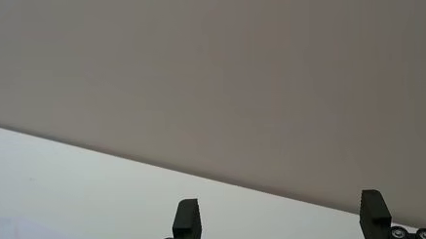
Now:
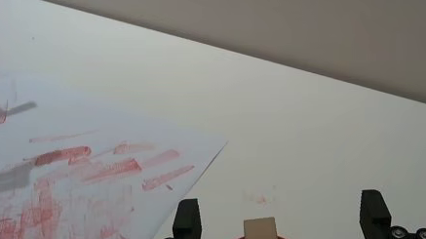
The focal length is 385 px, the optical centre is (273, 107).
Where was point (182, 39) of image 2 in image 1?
[174, 172]
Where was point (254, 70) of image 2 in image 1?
[244, 201]
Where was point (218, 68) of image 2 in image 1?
[211, 202]
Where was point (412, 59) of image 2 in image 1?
[381, 184]
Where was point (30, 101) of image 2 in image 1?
out of view
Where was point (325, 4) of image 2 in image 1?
[303, 141]
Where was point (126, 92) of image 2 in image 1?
[127, 233]
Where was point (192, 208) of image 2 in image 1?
on the gripper
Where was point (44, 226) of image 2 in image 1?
out of view
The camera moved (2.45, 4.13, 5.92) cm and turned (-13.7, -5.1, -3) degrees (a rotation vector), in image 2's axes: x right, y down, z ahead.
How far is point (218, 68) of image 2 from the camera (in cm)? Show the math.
Match in image 1: (211, 202)
Lens distortion: small
Corrected for the turn = (211, 202) rotated by (13.7, 5.1, 3) degrees = (245, 105)
Disparity in y = 105 - 68 = 37 px
Pixels from centre = 105 - 107 = -2 px
Depth = (focal length · move down - pixels from centre · move ahead) / disparity = (385 · 4.13 - (-2) · 5.92) / 37 = (1590.05 - (-11.84)) / 37 = 1601.89 / 37 = 43.3 cm
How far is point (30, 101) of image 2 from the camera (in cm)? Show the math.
Match in image 1: out of view, so can't triangulate
Estimated depth ≈ 36.6 cm
